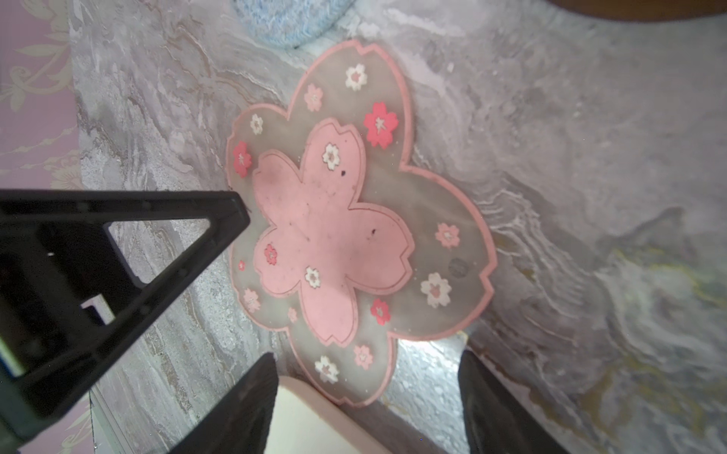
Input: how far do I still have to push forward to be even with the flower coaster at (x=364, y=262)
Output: Approx. 3.3 cm.
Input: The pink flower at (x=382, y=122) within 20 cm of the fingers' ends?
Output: Yep.
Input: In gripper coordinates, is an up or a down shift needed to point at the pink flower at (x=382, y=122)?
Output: Up.
